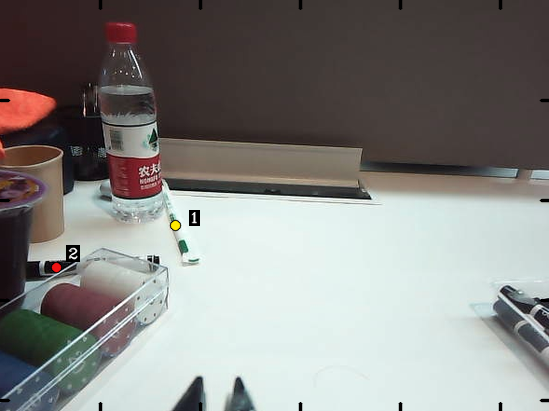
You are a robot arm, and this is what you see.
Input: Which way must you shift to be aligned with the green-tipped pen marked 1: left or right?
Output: left
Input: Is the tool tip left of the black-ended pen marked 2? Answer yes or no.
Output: no
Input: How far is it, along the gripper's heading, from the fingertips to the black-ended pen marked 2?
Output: 10.9 inches
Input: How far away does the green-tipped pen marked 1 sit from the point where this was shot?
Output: 20.6 inches
